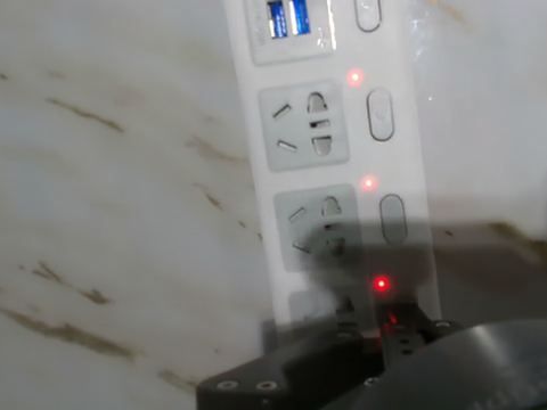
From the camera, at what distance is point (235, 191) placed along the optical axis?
24.5 centimetres

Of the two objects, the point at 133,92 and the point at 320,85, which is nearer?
the point at 320,85

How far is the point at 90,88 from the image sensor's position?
24.9 centimetres

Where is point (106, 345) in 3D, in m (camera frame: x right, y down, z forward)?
(-0.083, 0.070, 0.266)

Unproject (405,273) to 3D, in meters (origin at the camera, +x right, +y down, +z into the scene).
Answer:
(0.053, 0.028, 0.204)

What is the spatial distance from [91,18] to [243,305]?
0.493 ft

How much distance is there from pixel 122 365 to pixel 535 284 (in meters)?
0.20

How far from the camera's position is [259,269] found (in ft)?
0.81

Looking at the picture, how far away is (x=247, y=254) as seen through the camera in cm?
24.8

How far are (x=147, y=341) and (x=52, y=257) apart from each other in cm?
6.2

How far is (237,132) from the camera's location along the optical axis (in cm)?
24.1

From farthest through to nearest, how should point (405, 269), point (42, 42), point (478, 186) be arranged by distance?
point (42, 42), point (478, 186), point (405, 269)

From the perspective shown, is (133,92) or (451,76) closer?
(451,76)

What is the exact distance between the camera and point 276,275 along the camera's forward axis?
211mm

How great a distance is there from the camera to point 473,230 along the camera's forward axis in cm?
23.0

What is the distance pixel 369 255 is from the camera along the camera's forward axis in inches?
8.05

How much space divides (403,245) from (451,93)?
74mm

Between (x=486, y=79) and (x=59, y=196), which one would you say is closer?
(x=486, y=79)

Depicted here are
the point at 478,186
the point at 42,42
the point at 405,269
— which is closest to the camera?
the point at 405,269

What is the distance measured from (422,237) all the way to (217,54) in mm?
123

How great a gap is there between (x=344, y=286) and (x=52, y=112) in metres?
0.16

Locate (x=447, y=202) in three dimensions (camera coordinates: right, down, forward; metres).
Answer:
(0.079, -0.001, 0.230)

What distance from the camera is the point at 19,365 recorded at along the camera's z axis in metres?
0.27
